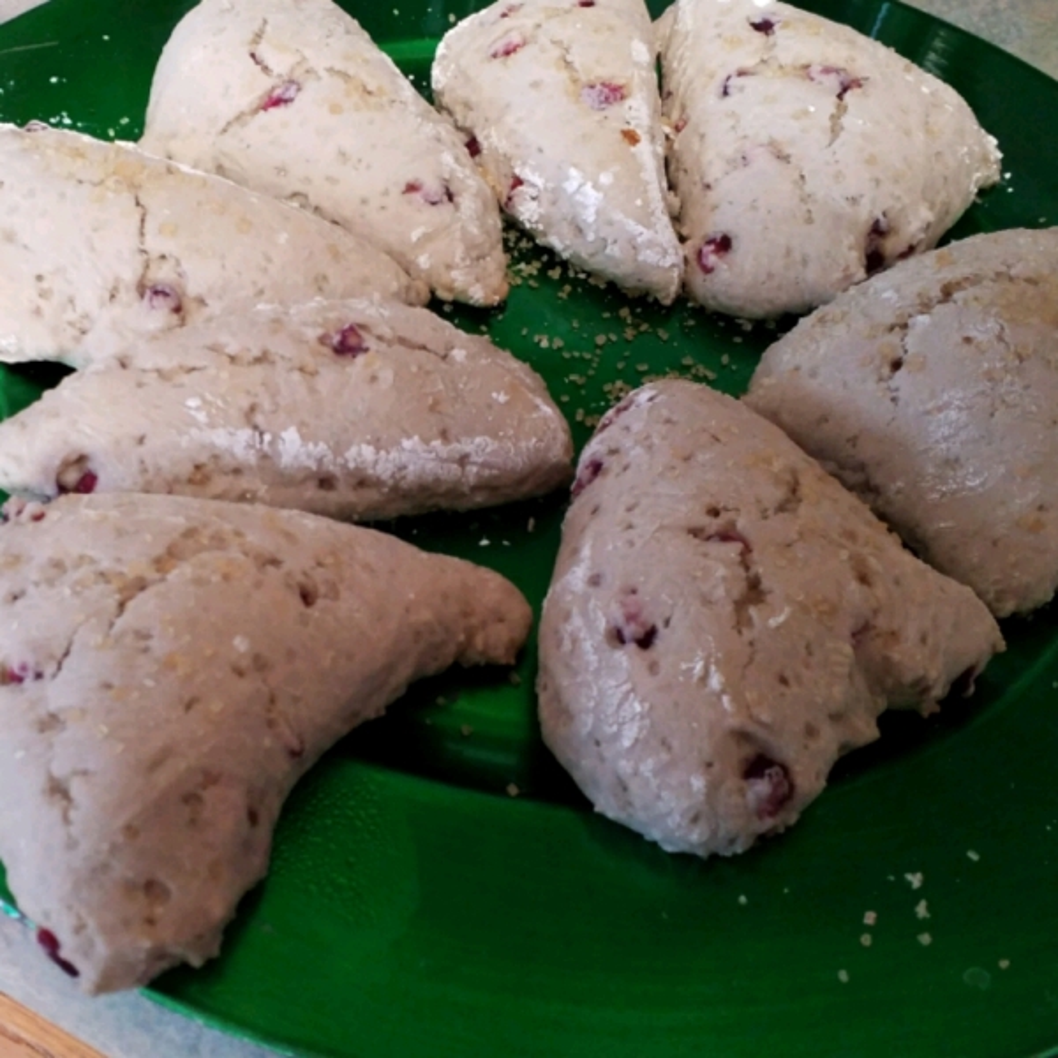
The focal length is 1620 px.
Check the length of the red fruit piece near (767, 787). 1.2 centimeters
Does the width of the scone near (729, 625) exceed 6 centimeters? yes
Would you mind estimating how wide the red fruit piece near (767, 787) is? 0.8 centimeters
How far is the scone near (729, 625) from where the picture was taken? 29.5 centimeters
